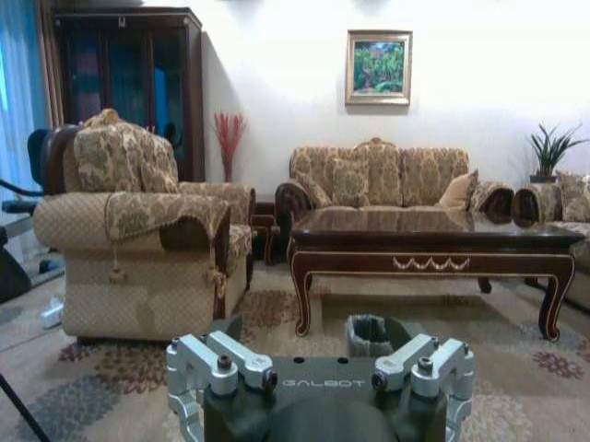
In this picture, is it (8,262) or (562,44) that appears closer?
(8,262)

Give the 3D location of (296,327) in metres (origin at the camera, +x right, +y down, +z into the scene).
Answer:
(-0.015, 0.488, 1.851)

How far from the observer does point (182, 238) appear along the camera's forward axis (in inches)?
58.32

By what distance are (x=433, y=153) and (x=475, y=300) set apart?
4.988 feet

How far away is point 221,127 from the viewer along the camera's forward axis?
11.686ft

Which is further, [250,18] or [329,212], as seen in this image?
[250,18]

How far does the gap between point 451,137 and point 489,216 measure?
1.571 m

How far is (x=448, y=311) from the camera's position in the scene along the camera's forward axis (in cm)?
214.1

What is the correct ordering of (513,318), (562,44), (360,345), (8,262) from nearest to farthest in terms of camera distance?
(360,345) → (513,318) → (8,262) → (562,44)

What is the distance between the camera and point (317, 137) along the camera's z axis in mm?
3721

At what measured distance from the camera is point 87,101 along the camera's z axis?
11.339 feet

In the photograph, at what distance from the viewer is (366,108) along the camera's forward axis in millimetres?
3658

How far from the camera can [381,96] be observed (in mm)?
3629

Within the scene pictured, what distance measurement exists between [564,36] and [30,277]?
581.6 cm

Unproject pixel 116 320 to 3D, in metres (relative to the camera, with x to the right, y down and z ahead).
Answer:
(-1.014, 0.413, 1.654)

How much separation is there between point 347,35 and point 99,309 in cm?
326.6

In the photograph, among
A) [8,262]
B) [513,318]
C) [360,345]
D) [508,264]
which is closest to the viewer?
[360,345]

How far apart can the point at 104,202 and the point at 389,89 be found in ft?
10.376

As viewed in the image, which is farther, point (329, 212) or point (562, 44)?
point (562, 44)

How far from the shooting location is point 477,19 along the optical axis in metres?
3.474

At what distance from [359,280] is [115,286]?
192.1cm

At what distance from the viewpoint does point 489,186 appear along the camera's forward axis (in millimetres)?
2826

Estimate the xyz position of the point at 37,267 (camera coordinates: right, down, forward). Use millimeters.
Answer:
(-2504, 328, 2846)
